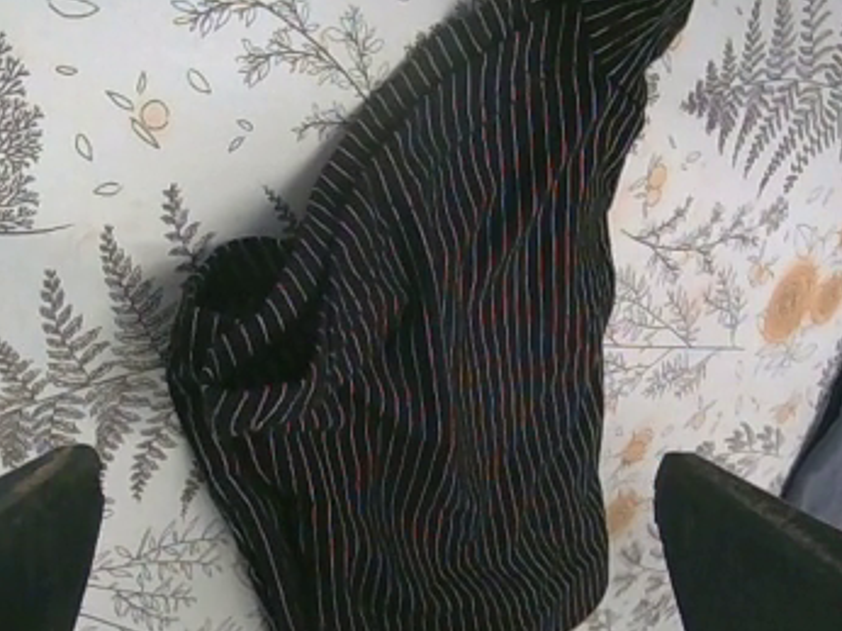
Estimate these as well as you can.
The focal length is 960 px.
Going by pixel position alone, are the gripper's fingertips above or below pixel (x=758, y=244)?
Below
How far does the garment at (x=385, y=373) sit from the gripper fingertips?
About 14cm
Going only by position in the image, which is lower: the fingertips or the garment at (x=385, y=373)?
The fingertips
